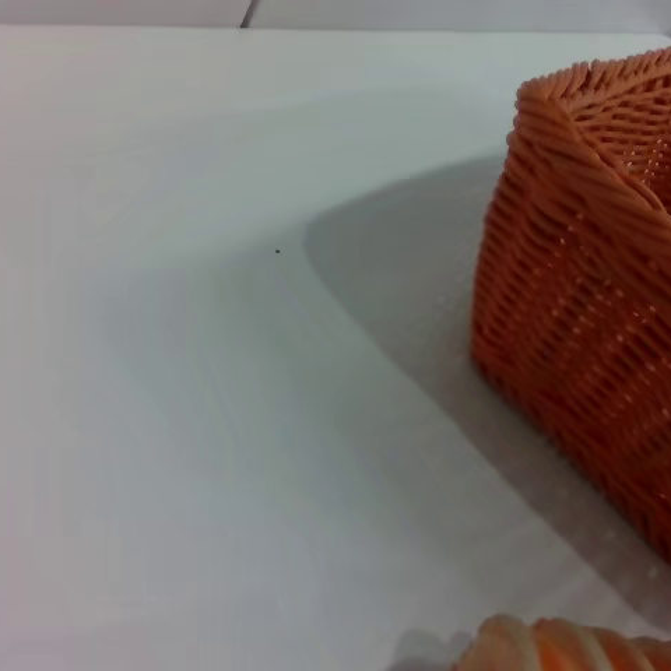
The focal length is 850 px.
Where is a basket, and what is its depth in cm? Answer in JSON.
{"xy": [645, 351], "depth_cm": 23.8}
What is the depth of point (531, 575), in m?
0.247
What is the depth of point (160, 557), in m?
0.194
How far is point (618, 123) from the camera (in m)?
0.342
